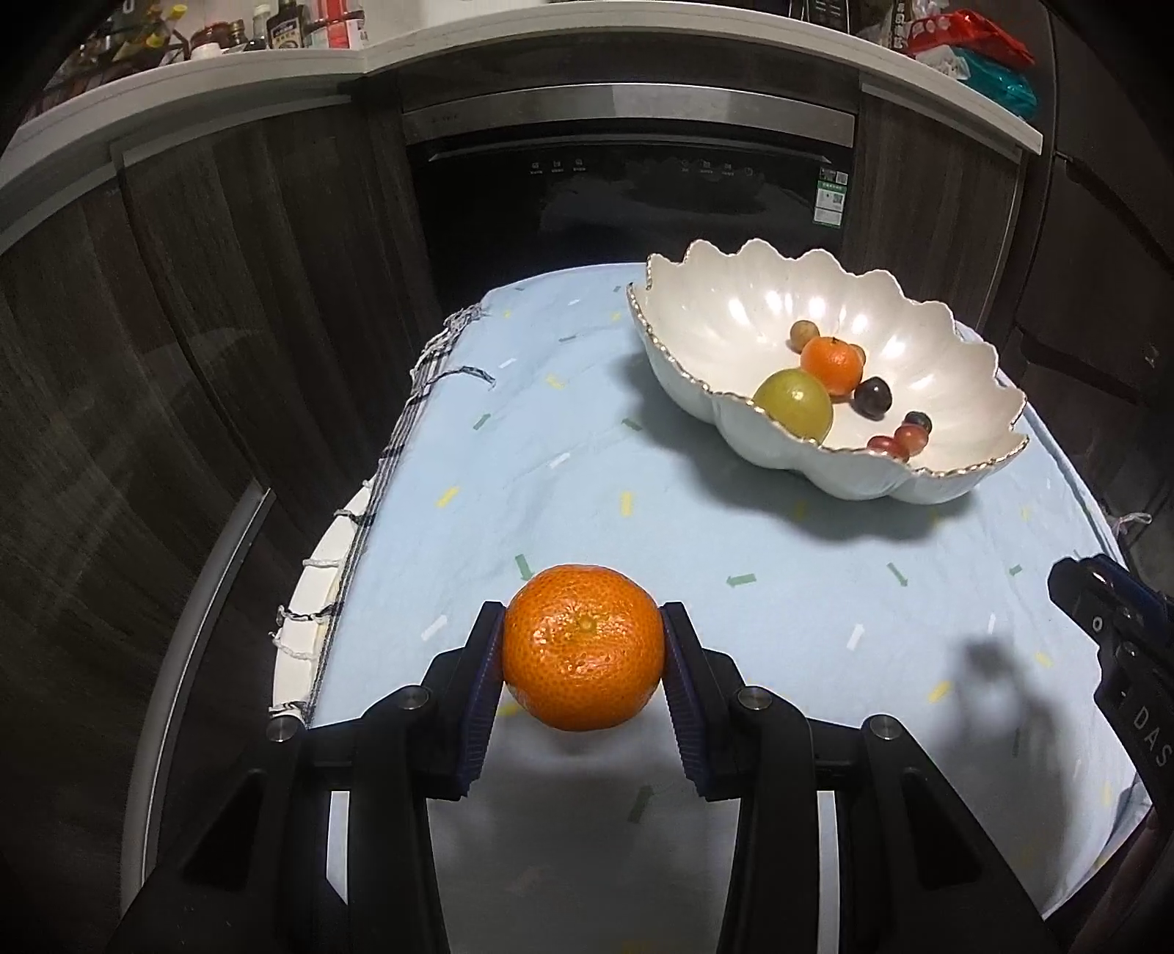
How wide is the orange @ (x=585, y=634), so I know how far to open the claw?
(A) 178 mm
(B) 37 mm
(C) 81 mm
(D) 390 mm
B
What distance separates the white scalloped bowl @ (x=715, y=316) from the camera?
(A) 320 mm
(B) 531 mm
A
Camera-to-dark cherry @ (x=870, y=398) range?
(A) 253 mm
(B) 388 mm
A
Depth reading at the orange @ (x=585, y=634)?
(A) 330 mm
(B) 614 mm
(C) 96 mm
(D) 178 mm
C
